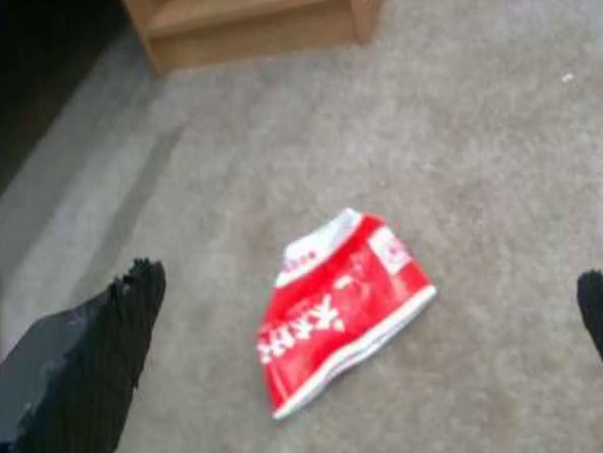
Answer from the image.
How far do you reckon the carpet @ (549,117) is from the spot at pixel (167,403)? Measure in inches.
17.6 in.
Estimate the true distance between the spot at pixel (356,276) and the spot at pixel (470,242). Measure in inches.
4.4 in.
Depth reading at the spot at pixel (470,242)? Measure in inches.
18.0 in.
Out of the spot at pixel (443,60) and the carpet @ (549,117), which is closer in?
The carpet @ (549,117).
